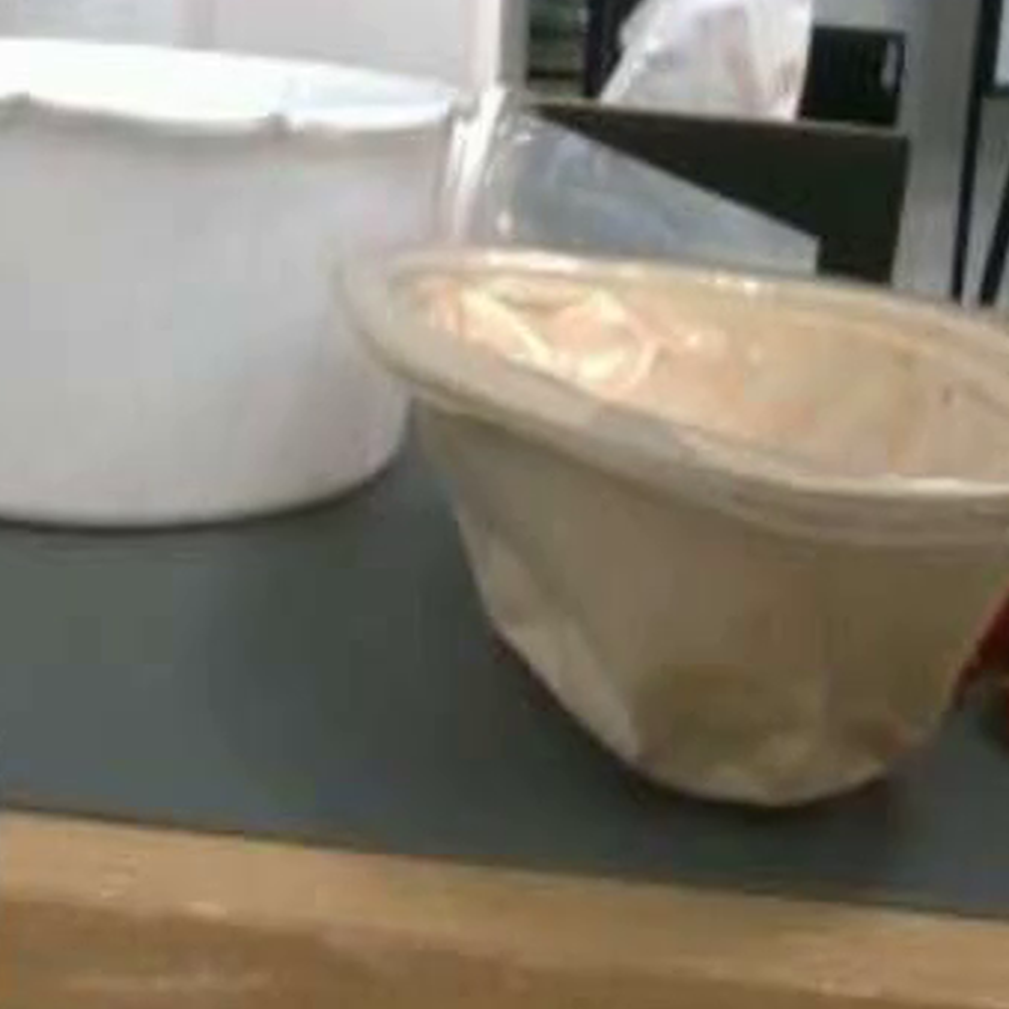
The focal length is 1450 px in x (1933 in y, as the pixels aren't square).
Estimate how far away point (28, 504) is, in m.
0.415
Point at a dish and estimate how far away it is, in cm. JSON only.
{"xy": [760, 501], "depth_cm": 23.1}
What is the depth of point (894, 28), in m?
2.699
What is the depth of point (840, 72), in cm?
263.7
